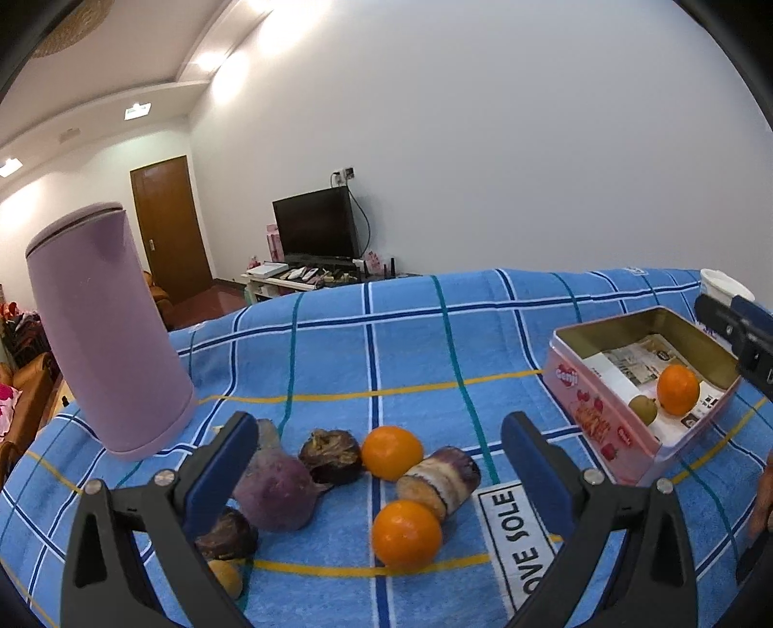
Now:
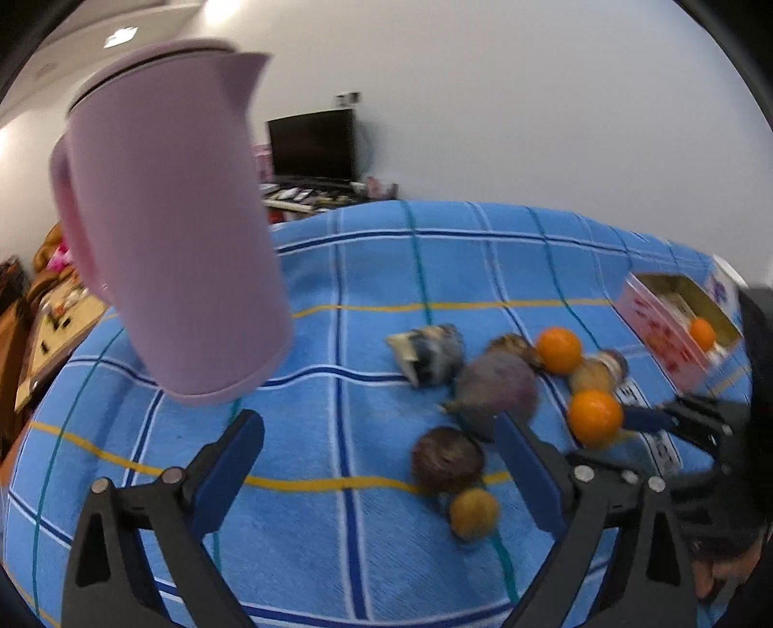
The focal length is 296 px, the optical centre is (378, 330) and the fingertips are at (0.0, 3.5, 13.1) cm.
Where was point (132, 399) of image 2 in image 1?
[88, 448]
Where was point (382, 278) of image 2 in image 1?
[264, 371]
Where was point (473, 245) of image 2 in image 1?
[350, 332]
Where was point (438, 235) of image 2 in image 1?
[315, 327]
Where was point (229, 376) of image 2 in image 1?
[133, 442]
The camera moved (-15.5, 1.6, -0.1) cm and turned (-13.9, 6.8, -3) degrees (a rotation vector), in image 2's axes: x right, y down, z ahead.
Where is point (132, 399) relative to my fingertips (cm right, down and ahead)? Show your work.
Match in image 1: (88, 448)
Lens distortion: too large to triangulate
Depth ≈ 17.3 cm
Right of the camera ≈ -19.9 cm
Down from the camera ≈ 5.6 cm
From the fingertips = (right, down, depth) - fingertips = (-19.9, 5.6, 17.3) - (0.0, 3.5, 13.1) = (-19.9, 2.1, 4.2) cm
Is that point where the fingertips would close? no
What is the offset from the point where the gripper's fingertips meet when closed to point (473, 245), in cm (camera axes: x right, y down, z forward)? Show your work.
Match in image 1: (350, 332)
Lens distortion: small
With the camera's turn undone = (350, 332) rotated by (13.9, -6.8, 3) degrees = (314, 256)
Disparity in x = 314 - 473 = -159 px
Pixels from centre = 314 - 378 = -64 px
Depth = (focal length · move right - pixels from centre · move ahead) / disparity = (296 · (-15.5) - (-64) · (-0.1)) / (-159) = (-4588 - 6.4) / (-159) = -4594.4 / (-159) = 28.9 cm
Right of the camera ≈ 9.9 cm
Down from the camera ≈ -8.9 cm
From the fingertips = (right, down, depth) - fingertips = (9.9, -8.9, 28.9) - (0.0, 3.5, 13.1) = (9.9, -12.4, 15.8) cm
Is that point where the fingertips would close? no
